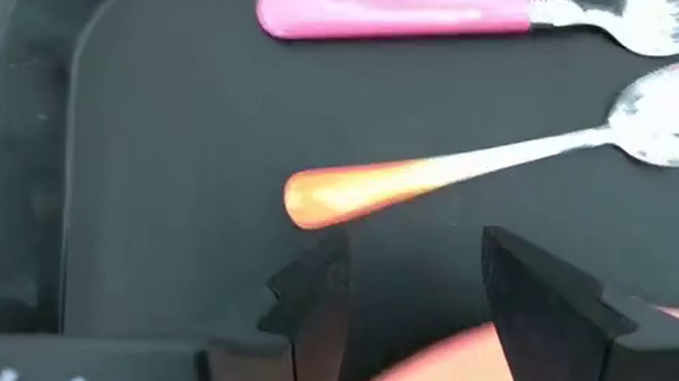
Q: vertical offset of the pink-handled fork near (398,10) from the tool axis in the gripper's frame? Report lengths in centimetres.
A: 5.2 centimetres up.
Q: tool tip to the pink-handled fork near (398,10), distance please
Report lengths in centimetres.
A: Around 8.7 centimetres.
